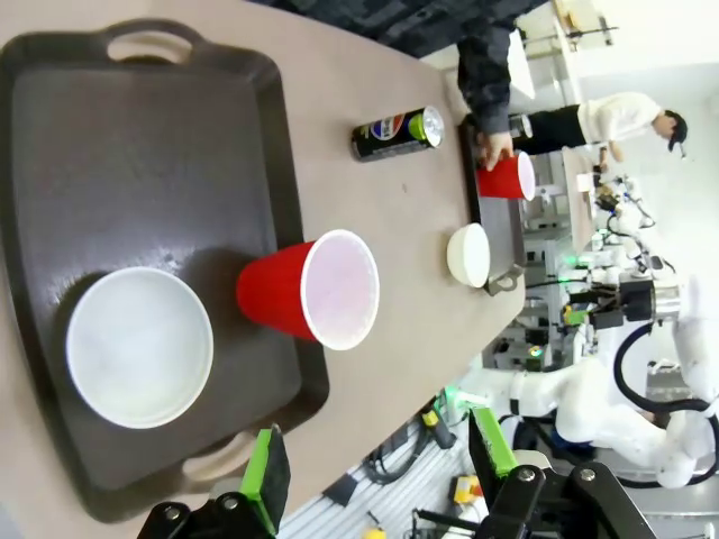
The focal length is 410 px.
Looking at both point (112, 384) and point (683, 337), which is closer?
point (112, 384)

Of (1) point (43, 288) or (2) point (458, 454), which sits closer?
(1) point (43, 288)

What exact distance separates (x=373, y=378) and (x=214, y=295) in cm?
27.2

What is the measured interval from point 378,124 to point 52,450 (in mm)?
488

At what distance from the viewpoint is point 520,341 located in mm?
2817

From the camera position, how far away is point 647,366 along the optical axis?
3001 millimetres

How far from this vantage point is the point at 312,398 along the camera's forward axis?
0.434 meters

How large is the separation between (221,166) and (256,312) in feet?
0.464

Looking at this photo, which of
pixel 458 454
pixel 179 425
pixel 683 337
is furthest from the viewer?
pixel 458 454

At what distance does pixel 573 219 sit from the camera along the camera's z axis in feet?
7.016

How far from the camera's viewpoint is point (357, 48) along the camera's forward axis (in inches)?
21.08

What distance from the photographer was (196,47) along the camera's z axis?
315 millimetres

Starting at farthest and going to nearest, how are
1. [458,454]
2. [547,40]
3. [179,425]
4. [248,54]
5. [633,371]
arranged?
[547,40], [633,371], [458,454], [248,54], [179,425]

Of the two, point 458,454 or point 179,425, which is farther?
point 458,454

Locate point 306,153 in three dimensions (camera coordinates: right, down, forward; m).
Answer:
(-0.061, -0.142, 0.455)

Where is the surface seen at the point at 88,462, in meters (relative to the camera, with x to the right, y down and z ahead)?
(-0.214, 0.147, 0.248)

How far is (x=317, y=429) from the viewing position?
0.456 meters

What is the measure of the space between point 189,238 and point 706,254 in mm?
5388

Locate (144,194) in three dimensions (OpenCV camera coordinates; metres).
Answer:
(-0.177, -0.067, 0.301)

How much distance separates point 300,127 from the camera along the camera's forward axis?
1.469ft

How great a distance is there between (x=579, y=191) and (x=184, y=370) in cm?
266.7

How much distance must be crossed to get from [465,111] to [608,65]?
4.051 m

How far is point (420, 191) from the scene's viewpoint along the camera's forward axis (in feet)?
2.154
